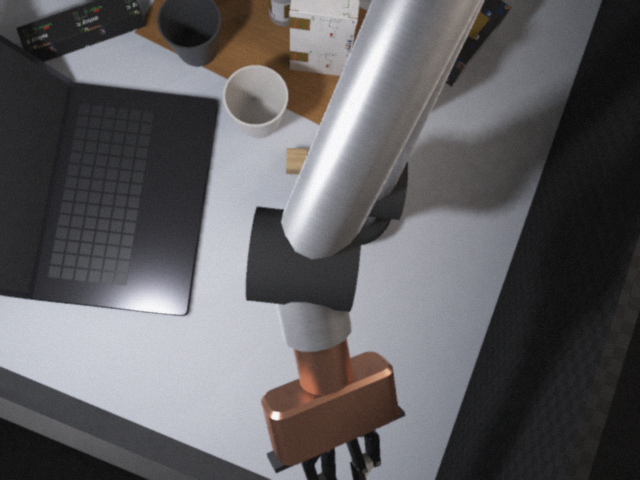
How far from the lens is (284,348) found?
0.87 metres

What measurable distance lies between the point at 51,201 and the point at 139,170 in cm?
13.4

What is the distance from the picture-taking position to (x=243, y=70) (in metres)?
0.85

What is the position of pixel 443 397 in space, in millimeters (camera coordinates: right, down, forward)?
(178, 227, 870)

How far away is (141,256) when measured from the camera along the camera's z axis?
874mm

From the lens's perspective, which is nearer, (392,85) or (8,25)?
(392,85)

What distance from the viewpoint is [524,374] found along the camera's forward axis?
2.252 ft

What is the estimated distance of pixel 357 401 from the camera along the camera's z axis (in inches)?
20.90

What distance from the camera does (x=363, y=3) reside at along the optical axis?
0.97 metres

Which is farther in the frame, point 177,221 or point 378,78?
point 177,221

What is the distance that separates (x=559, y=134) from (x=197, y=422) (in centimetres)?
68.6

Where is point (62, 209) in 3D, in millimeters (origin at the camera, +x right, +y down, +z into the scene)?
(-375, -44, 879)

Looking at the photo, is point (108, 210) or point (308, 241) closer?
point (308, 241)

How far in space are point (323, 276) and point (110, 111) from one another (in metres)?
0.59

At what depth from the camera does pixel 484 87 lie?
0.95m

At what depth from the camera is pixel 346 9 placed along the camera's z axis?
30.80 inches

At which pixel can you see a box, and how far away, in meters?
(80,28), 0.899 meters

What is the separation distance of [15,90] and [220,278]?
37.6 cm
